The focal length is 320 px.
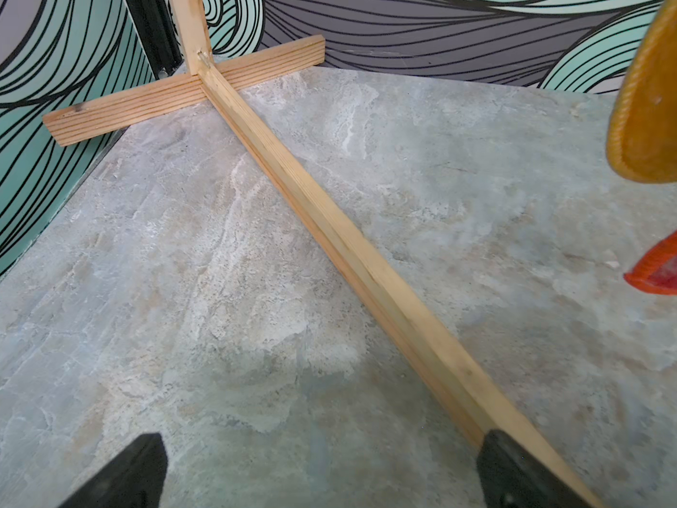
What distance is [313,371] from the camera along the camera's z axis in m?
0.172

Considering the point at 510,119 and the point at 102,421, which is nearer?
the point at 102,421

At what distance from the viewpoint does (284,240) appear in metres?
0.222

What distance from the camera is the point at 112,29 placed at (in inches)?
12.81

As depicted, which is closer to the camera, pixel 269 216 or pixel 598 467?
pixel 598 467

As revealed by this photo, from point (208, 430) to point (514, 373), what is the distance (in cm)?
16.2

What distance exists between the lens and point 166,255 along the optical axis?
21.1 centimetres

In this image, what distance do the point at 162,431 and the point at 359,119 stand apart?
273mm

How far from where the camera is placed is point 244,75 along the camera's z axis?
0.332m

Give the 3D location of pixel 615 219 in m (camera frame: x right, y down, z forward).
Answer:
(0.198, -0.023, 0.245)

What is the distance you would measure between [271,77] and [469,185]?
234 mm

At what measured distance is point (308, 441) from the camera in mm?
153

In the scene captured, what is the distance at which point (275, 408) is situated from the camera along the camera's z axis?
0.527ft

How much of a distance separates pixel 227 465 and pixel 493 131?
316 millimetres

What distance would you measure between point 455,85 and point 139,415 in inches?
15.05

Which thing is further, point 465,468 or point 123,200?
point 123,200

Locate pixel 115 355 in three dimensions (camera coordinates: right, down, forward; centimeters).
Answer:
(-12.5, 5.3, 17.1)

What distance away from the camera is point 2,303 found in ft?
0.612

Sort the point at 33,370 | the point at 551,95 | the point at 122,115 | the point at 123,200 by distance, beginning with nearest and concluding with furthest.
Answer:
the point at 33,370, the point at 123,200, the point at 122,115, the point at 551,95

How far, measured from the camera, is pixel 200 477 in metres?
0.142

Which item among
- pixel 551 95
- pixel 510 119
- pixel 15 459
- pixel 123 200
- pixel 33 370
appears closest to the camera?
pixel 15 459

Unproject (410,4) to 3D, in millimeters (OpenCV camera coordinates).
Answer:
(75, -247, 352)

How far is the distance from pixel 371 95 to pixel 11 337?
336 millimetres
